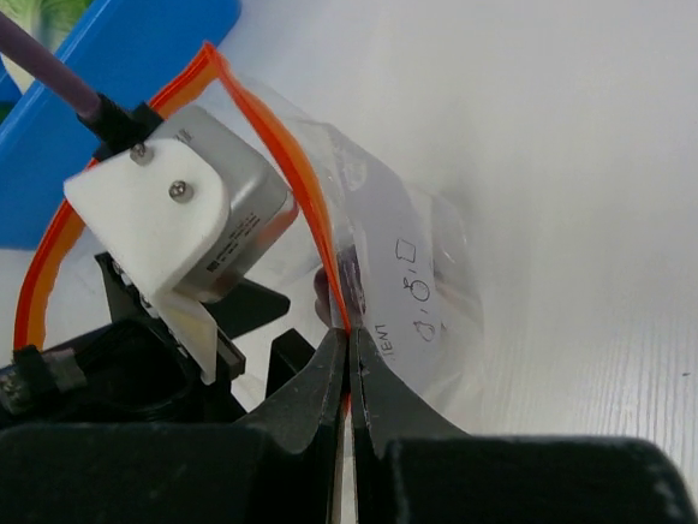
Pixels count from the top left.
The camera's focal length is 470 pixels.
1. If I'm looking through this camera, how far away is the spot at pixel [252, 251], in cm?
Roughly 14.7cm
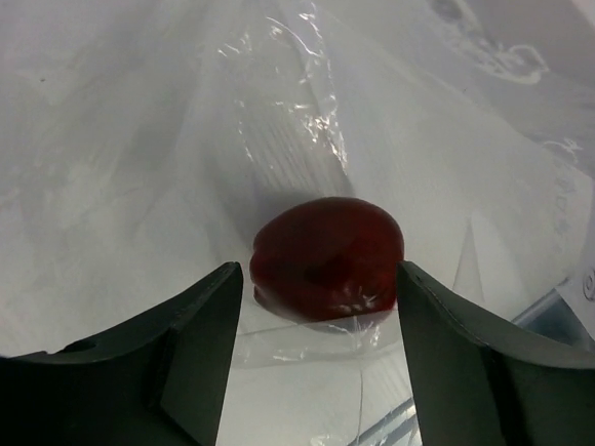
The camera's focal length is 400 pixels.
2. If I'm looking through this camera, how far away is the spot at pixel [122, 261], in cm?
Roughly 24.0cm
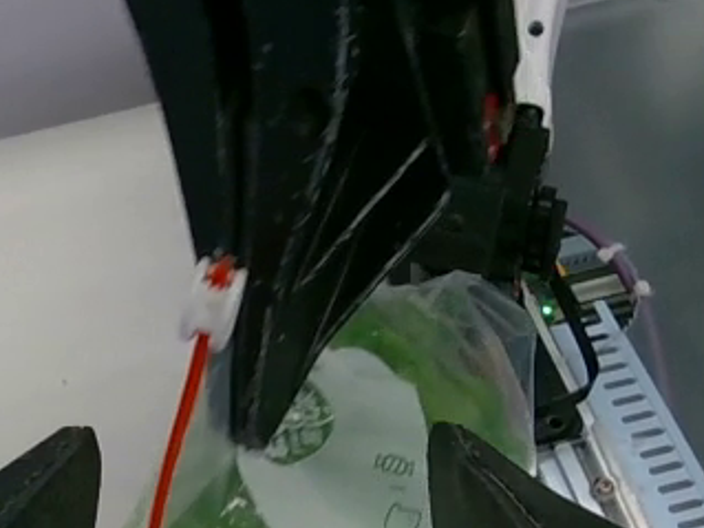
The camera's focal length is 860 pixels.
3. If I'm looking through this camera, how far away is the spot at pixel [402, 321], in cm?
Roughly 26.4cm
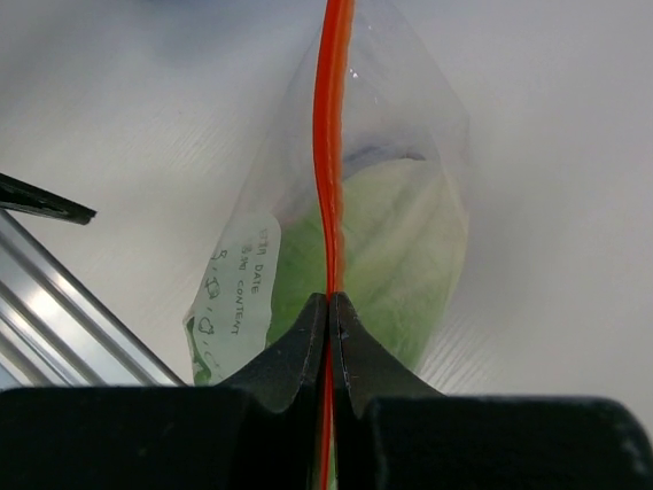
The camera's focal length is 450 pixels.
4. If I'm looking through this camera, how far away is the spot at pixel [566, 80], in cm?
Roughly 37.5cm
